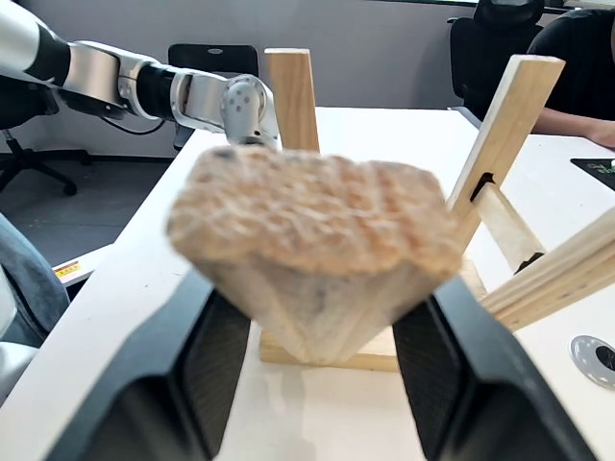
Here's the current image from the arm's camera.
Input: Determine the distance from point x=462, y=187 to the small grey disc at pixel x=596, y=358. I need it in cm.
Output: About 23.8 cm apart.
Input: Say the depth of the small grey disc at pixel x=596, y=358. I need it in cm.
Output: The camera is 28.5 cm from the small grey disc at pixel x=596, y=358.
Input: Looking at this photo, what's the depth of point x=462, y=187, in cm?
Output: The camera is 22.3 cm from point x=462, y=187.
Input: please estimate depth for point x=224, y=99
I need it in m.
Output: Point x=224, y=99 sits about 0.297 m away.
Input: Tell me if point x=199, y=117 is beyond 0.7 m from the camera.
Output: no
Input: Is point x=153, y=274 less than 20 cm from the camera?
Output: no
